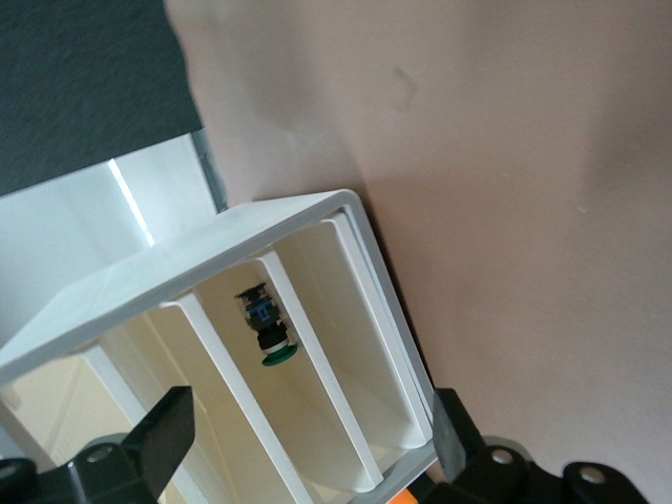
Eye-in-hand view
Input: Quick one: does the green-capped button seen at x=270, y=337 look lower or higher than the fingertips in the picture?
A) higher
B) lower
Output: A
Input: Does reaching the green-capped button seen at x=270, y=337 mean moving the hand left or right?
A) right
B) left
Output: B
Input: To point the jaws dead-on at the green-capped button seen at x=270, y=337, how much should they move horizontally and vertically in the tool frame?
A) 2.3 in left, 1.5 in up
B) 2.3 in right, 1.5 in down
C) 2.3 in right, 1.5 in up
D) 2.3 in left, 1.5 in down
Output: D
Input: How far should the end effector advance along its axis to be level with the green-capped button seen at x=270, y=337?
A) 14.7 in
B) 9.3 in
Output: B
